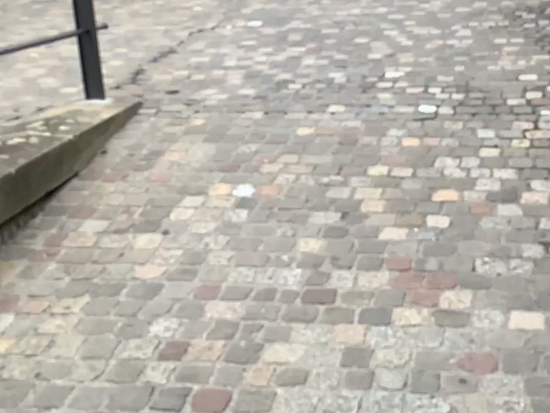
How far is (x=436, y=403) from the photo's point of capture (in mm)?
2240

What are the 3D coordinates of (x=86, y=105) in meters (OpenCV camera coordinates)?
(-0.85, -0.46, 4.23)

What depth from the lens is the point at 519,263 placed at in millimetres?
2796

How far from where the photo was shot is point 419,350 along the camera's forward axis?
2.44m

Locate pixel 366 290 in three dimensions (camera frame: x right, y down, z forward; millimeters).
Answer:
(273, 248, 2742)

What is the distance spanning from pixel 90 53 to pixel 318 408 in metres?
2.59

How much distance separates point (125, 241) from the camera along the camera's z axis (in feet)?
10.4

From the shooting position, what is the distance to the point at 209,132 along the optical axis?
409 cm

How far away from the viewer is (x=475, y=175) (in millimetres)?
3426

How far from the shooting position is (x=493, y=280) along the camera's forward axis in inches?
107

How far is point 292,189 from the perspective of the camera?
136 inches

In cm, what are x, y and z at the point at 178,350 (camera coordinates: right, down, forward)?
(-26, 39, 254)

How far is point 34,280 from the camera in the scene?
2.98m
